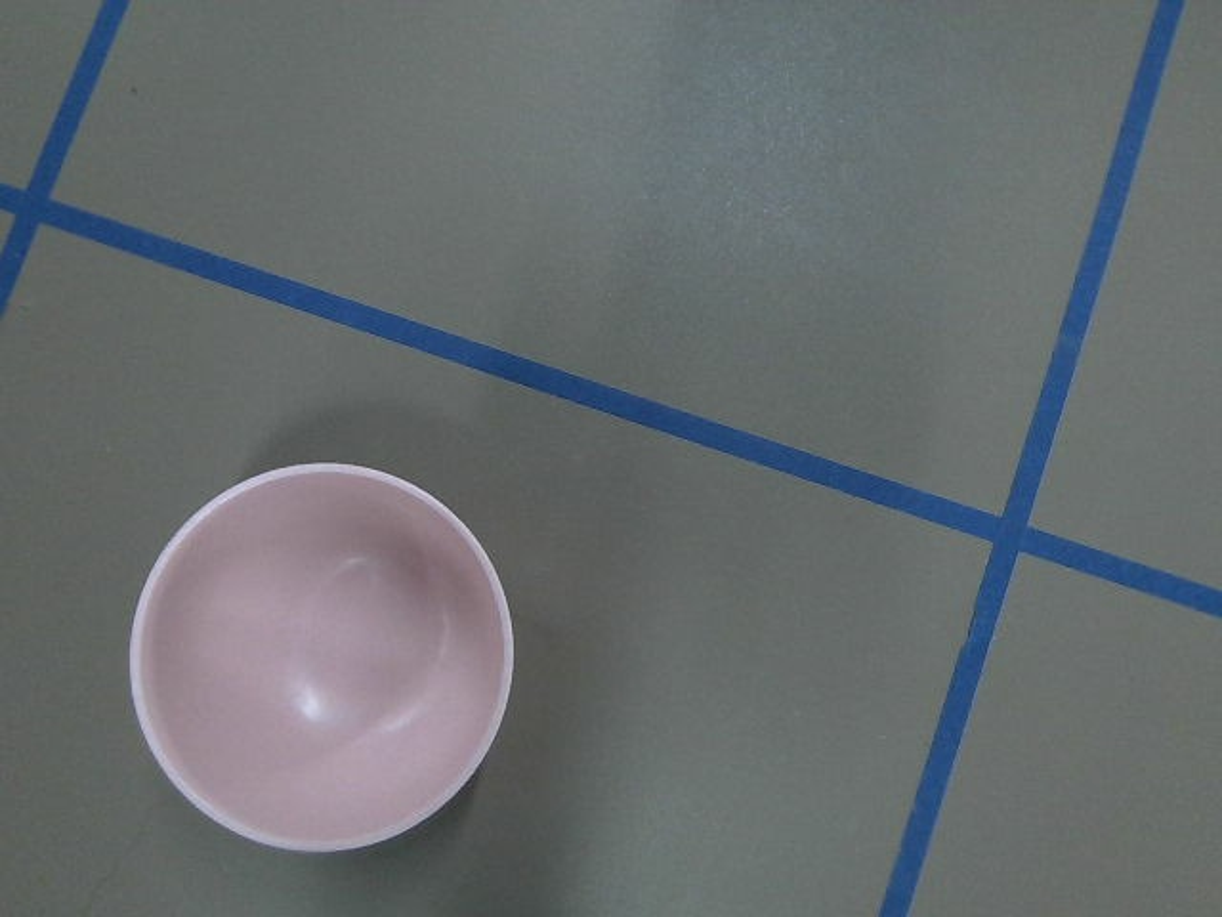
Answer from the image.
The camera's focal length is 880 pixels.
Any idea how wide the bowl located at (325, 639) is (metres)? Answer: approx. 0.119 m
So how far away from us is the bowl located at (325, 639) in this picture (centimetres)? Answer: approx. 32.6 cm
